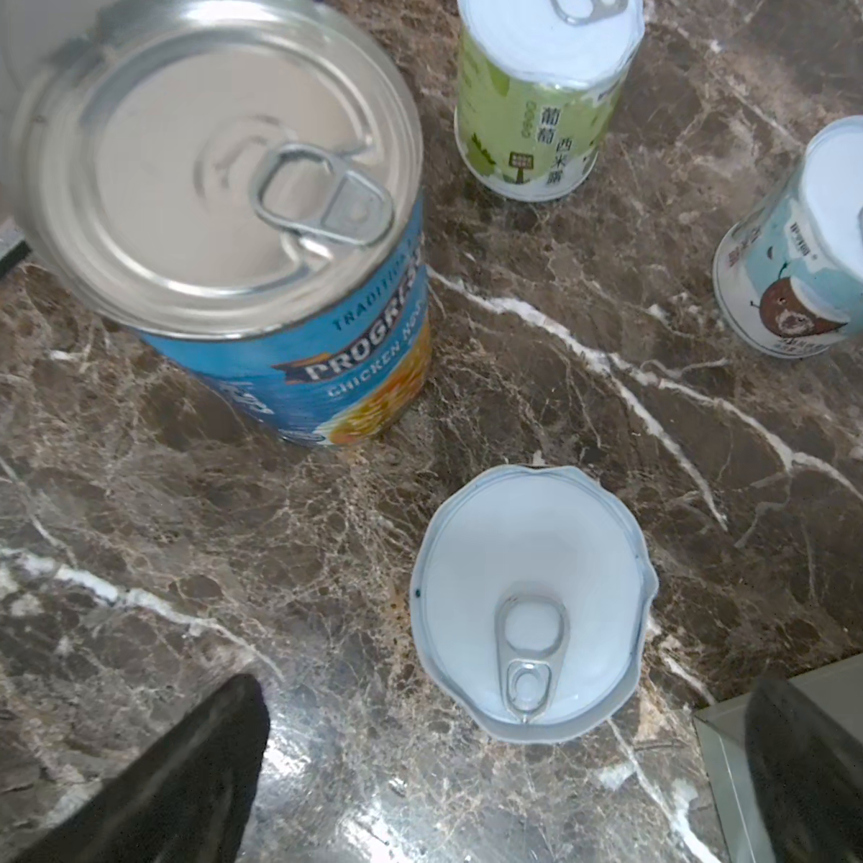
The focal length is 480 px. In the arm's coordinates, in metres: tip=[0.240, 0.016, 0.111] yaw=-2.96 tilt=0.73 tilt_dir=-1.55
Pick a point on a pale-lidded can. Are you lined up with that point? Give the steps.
Pale-lidded can: at (544, 52)
Spot straight below the gripper: (474, 664)
Gap right in the picture ≈ 0.024 m
Gap up in the picture ≈ 0.204 m
Picture right, in the arm's axes = (cos(yaw), sin(yaw)) = (cos(-2.96), sin(-2.96)) = (-0.984, -0.181)
Picture up, in the arm's axes = (-sin(yaw), cos(yaw)) = (0.181, -0.984)
Move = gap right * picture right + gap up * picture up = 0.024 * (-0.984, -0.181) + 0.204 * (0.181, -0.984) = (0.013, -0.205) m
Target = tip + move = (0.240, 0.016) + (0.013, -0.205) = (0.253, -0.189) m
Length of the move = sqrt(0.013^2 + (-0.205)^2) = 0.205 m
Lined up (within 0.02 m)? 0.205 >= 0.02, so no
